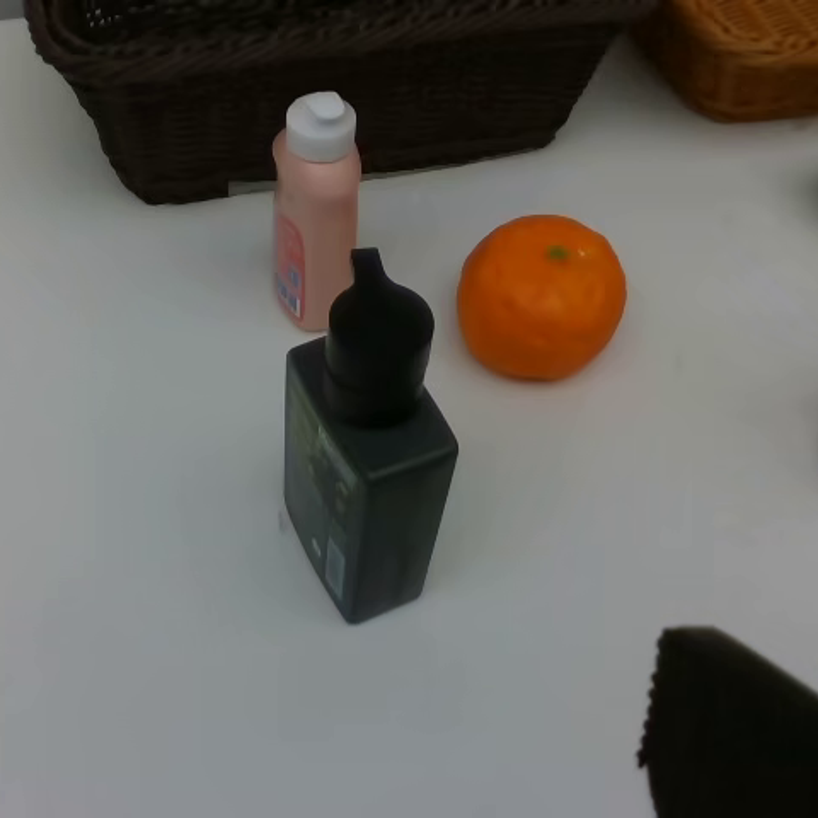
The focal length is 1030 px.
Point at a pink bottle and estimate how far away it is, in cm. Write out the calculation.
Pixel: (312, 208)
Opposite edges: (275, 212), (357, 211)
Apparent size = √((357 − 275)² + (212 − 211)²) = 82 px
Physical size ≈ 3.5 cm
Depth = focal length × physical size / apparent size = 1030 × 3.5 / 82 = 44.0 cm
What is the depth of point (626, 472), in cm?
42.8
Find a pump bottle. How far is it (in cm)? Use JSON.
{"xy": [367, 469], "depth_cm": 30.0}
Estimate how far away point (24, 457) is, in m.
0.43
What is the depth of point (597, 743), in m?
0.36
